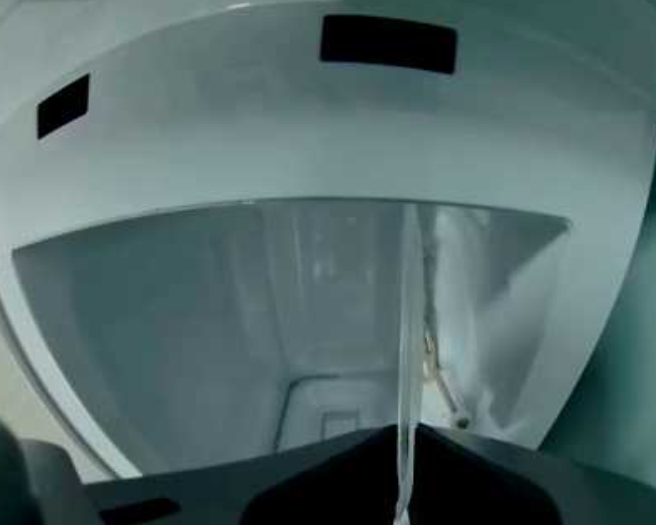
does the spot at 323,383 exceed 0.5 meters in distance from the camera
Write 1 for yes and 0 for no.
0
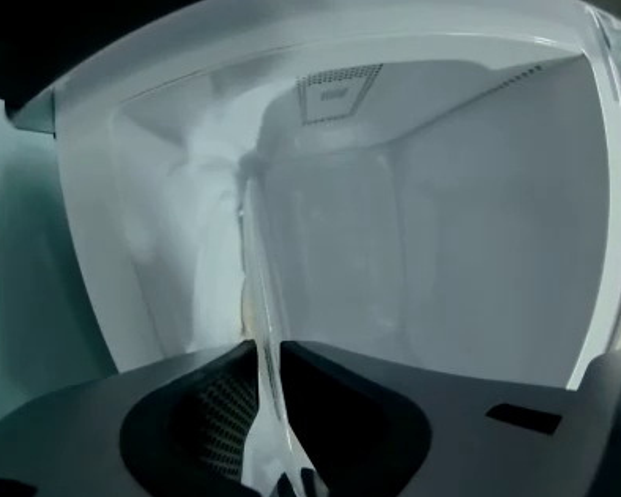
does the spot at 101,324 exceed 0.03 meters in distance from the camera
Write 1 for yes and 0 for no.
1
